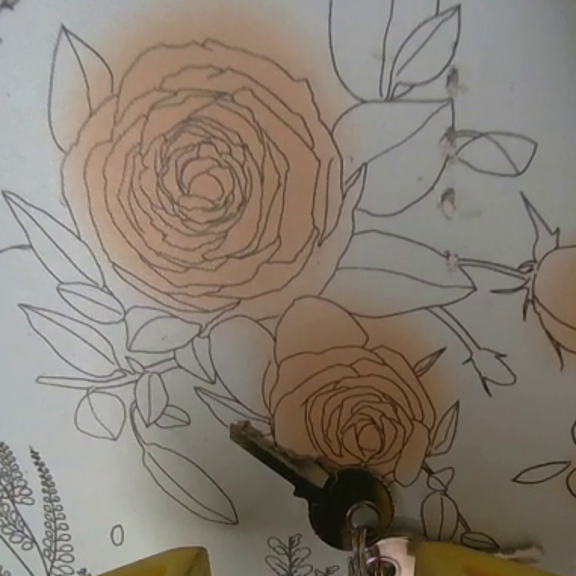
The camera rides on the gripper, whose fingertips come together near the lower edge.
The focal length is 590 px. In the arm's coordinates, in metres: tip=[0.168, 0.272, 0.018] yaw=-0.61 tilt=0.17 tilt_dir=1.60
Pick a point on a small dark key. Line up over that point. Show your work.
Small dark key: at (304, 481)
Going straight down, the gripper lands at: (316, 546)
Gap right in the picture ≈ -0.002 m
Gap up in the picture ≈ 0.011 m
Picture right, in the arm's axes = (cos(yaw), sin(yaw)) = (cos(-0.61), sin(-0.61)) = (0.820, -0.573)
Picture up, in the arm's axes = (-sin(yaw), cos(yaw)) = (0.573, 0.820)
Move = gap right × picture right + gap up × picture up = -0.002 × (0.820, -0.573) + 0.011 × (0.573, 0.820) = (0.005, 0.010) m
Target = tip + move = (0.168, 0.272) + (0.005, 0.010) = (0.173, 0.282) m
Distance to move = √(0.005² + 0.010²) = 0.011 m
Lined up before moving (within 0.02 m)? 0.011 < 0.02, so yes
